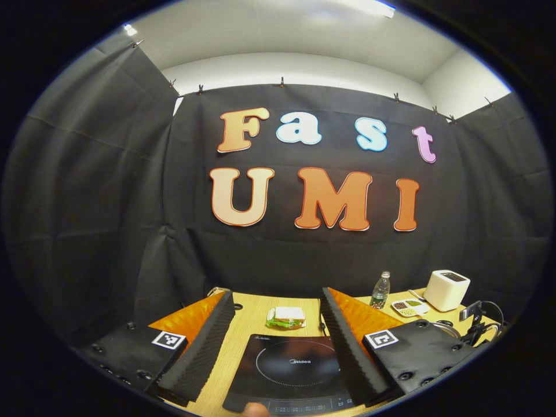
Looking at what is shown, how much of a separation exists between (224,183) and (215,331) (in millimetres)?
855

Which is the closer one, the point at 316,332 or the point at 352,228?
the point at 316,332

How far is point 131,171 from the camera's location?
0.585 metres

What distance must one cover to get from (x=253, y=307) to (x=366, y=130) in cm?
114.2

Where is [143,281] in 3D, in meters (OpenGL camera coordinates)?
(-0.541, -0.336, -0.547)

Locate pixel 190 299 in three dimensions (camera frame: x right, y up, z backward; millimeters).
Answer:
(-449, -528, -768)

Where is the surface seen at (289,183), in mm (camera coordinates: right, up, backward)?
(55, 129, -850)

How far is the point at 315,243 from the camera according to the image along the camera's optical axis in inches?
32.00

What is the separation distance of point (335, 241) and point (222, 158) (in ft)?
2.374

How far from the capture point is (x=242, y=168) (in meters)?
0.881

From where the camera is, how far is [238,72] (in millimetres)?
1066

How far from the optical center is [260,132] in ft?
2.949

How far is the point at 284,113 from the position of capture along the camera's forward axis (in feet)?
2.987

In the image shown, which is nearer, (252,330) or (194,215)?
(252,330)

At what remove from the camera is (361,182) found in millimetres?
821

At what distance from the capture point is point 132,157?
1.941 feet

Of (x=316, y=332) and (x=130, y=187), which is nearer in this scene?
(x=316, y=332)

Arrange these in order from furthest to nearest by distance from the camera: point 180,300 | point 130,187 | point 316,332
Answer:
1. point 180,300
2. point 130,187
3. point 316,332

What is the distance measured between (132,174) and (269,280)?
32.38 inches

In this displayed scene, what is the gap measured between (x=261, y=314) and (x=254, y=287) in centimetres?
23.2

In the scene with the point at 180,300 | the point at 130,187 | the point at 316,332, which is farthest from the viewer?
the point at 180,300

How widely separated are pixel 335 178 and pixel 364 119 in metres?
0.485

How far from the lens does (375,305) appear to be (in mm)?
534
